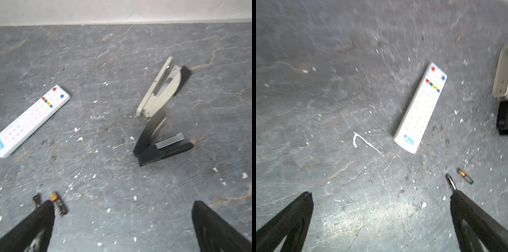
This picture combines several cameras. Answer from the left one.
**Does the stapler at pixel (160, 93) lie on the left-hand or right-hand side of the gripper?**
right

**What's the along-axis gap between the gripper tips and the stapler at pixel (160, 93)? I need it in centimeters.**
roughly 22.8 cm

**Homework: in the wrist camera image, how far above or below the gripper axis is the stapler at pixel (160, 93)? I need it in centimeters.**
up: 1.2 cm

